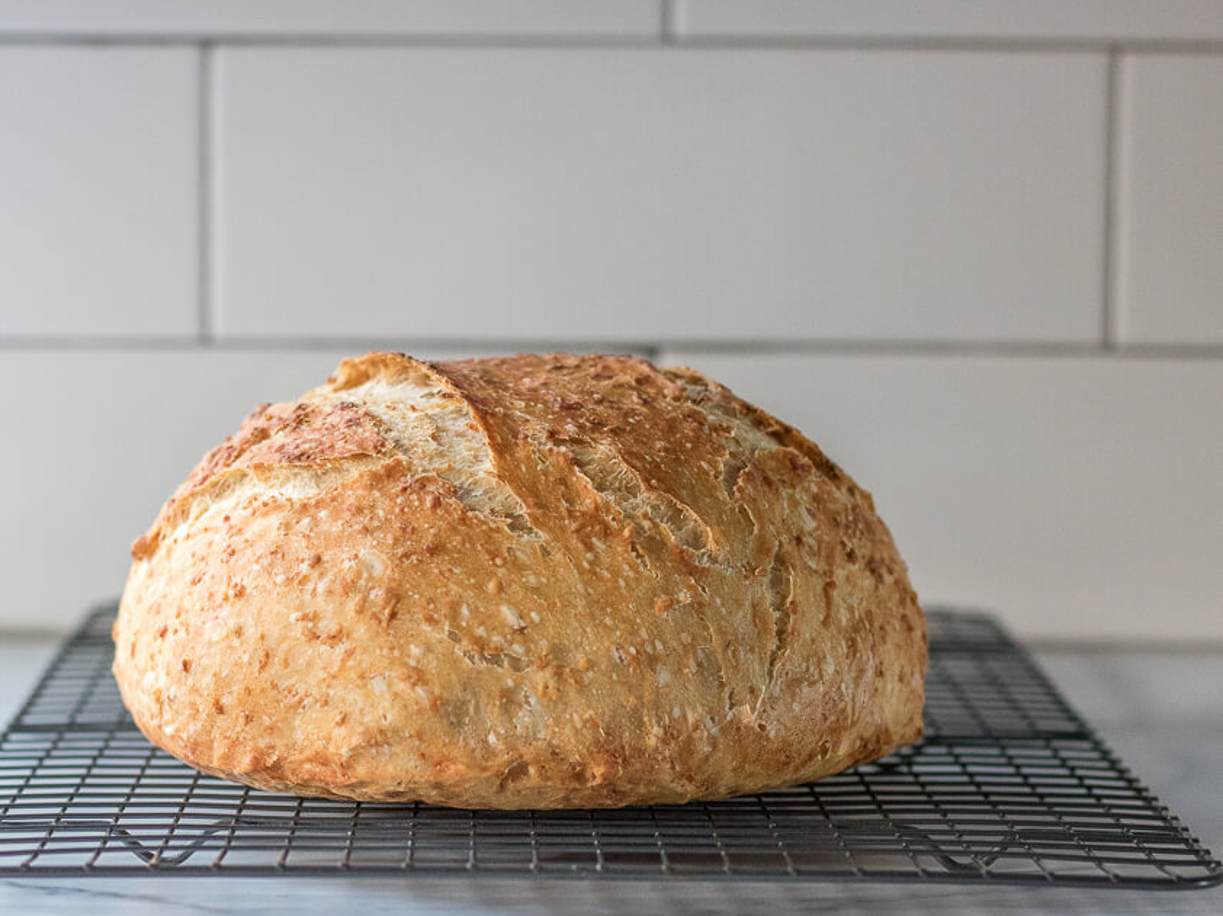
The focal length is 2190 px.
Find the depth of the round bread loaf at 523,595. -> 59.8 centimeters
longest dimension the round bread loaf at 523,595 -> 22.0 centimeters
